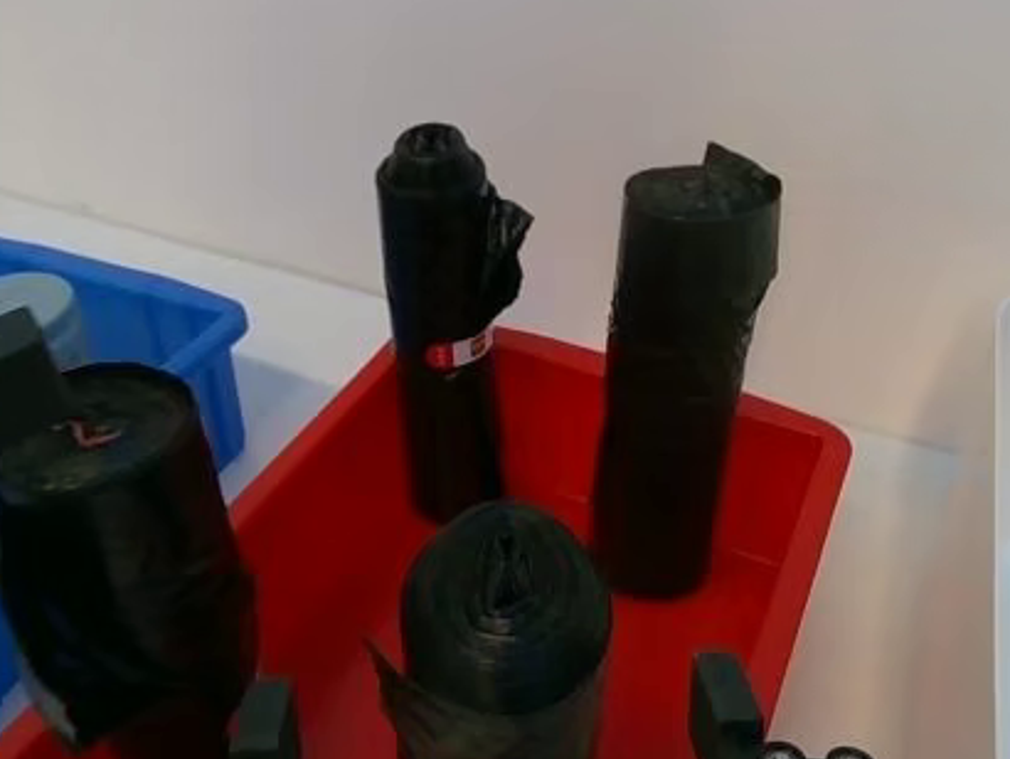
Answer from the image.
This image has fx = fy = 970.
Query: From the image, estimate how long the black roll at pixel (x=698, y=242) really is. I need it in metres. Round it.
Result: 0.16
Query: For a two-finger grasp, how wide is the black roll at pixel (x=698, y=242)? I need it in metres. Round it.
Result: 0.04
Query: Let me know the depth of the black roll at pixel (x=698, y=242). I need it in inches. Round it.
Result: 11
